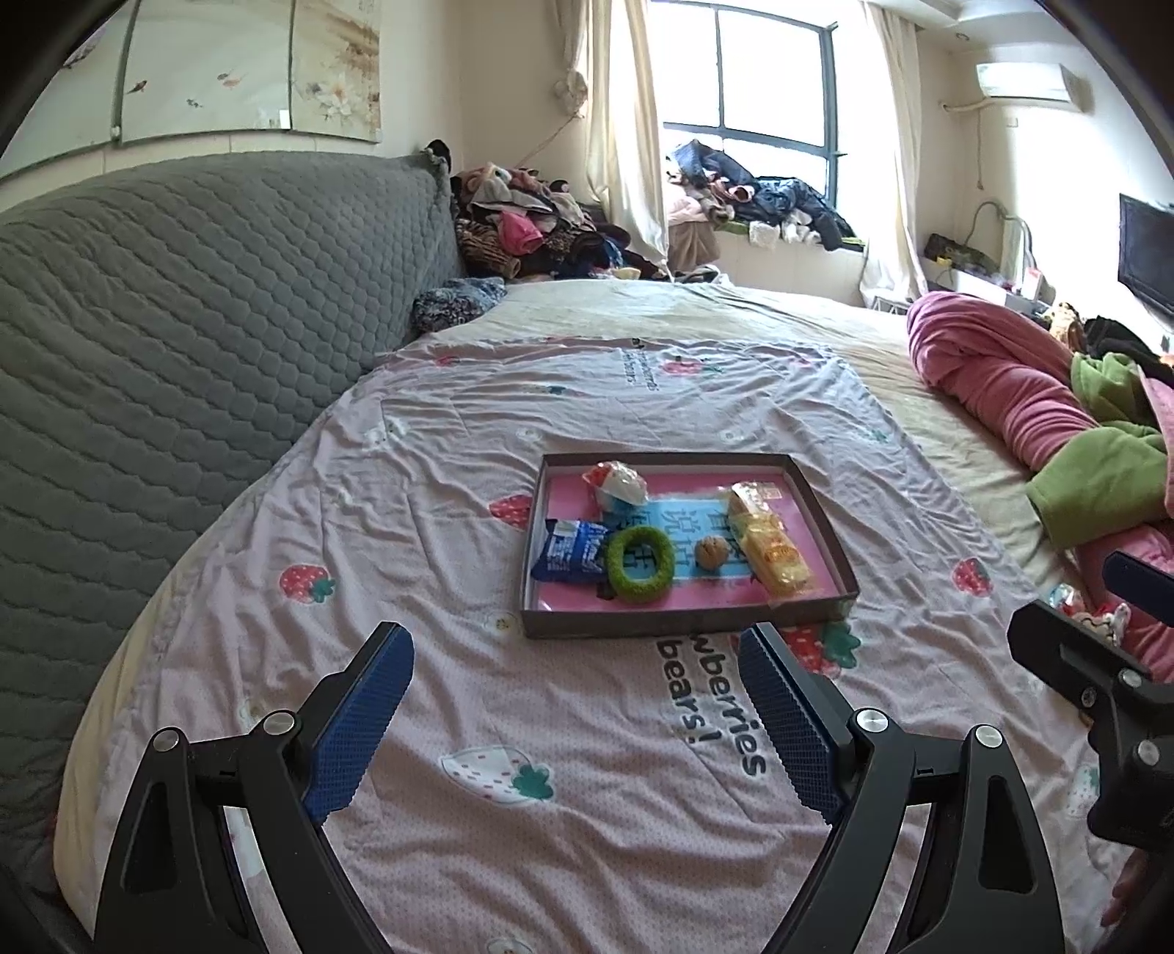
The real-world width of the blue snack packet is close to 5.8 cm.
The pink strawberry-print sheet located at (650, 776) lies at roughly 26.7 cm from the camera.
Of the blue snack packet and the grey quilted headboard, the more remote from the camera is the grey quilted headboard.
